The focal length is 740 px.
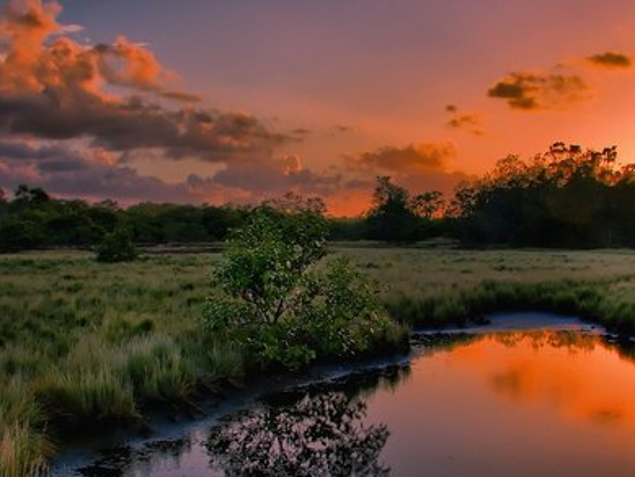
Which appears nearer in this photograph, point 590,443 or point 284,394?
point 590,443

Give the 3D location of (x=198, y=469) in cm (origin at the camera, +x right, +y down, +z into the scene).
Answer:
(-185, 361, 1157)

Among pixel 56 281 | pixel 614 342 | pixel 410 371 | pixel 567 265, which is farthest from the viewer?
pixel 567 265

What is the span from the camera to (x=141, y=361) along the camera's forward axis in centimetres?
1503

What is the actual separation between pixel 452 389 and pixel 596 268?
32.7 m

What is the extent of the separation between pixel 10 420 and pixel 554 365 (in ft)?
49.2

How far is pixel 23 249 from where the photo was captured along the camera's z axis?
79.4m

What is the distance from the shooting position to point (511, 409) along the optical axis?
15646mm

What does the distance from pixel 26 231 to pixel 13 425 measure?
248ft

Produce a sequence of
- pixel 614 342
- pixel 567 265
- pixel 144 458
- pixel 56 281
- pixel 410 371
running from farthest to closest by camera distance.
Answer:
pixel 567 265, pixel 56 281, pixel 614 342, pixel 410 371, pixel 144 458

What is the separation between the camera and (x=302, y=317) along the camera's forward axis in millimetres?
18795

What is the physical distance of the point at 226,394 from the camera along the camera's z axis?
52.2 feet

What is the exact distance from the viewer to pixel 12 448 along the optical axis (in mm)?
9140

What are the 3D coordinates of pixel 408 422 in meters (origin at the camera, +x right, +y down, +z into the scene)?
(1.84, 3.69, 14.67)

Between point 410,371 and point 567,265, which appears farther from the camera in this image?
point 567,265

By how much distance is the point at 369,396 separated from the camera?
17036 millimetres

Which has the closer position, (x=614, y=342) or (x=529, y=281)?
(x=614, y=342)

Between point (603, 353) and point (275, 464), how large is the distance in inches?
569

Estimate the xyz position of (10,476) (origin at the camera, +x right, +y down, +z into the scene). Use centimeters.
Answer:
(-350, 272, 862)

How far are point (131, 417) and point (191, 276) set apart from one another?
2338 centimetres

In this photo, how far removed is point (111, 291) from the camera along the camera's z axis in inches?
1192

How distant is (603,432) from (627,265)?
134 feet

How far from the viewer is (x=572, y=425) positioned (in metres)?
14.3
